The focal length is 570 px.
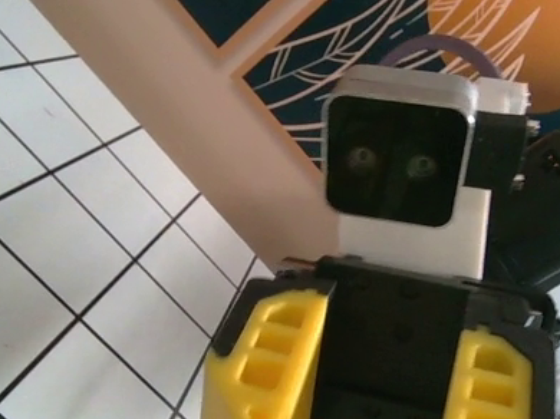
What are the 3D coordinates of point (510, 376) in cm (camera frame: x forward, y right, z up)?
(13.9, 5.9, -4.3)

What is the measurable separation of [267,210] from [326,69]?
7.43 inches

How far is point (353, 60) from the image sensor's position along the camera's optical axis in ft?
2.195

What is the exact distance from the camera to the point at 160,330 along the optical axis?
46.9 centimetres

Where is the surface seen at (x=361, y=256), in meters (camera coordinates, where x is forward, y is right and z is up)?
(0.198, 0.029, -0.016)

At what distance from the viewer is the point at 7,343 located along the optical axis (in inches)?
13.84

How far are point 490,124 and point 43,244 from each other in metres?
0.360

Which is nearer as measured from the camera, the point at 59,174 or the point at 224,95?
the point at 59,174

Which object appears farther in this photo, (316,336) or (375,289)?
(375,289)

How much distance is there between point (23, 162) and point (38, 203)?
0.040 m

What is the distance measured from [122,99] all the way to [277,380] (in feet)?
1.962

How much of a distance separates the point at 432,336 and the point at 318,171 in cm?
54.4

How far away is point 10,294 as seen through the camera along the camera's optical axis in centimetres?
37.6

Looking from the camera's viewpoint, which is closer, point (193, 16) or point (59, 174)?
point (59, 174)

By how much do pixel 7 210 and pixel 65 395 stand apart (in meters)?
0.146

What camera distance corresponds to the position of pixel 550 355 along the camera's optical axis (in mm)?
144

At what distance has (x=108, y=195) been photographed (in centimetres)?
53.2

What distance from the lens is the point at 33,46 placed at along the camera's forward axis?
0.592 meters

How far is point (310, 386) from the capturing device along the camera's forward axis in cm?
16.0

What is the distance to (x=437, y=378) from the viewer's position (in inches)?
7.03

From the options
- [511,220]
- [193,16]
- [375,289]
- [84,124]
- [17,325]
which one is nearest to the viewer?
[375,289]

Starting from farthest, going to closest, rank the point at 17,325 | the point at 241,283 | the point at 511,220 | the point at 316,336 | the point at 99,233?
the point at 241,283 → the point at 99,233 → the point at 17,325 → the point at 511,220 → the point at 316,336

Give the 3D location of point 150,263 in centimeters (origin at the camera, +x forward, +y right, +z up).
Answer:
(51.7, -11.6, -4.9)
